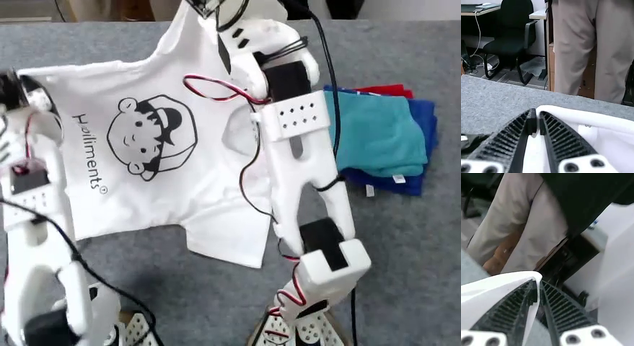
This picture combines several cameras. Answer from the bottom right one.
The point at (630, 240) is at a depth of 52.1 inches.
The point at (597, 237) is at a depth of 49.6 inches.
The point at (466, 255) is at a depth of 17.2 inches.
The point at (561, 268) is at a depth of 57.4 inches.
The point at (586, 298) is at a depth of 61.4 inches.
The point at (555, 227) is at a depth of 24.5 inches.
